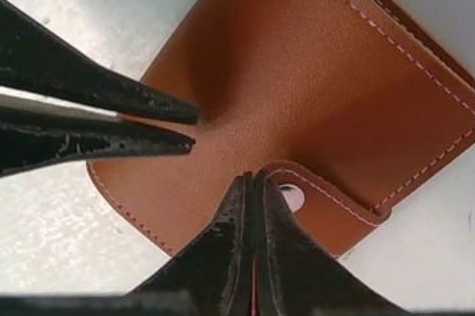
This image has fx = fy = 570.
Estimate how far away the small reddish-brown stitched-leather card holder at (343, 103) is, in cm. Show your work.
Actual span ≈ 7.7 cm
Opposite edges: (176, 31), (379, 223)
Span in the image = √((379 - 176)² + (223 - 31)²) = 279 px
Depth = focal length × actual span / span in the image = 570 × 7.7 / 279 = 15.7 cm
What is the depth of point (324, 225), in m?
0.158
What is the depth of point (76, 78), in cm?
11.5
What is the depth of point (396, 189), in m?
0.151
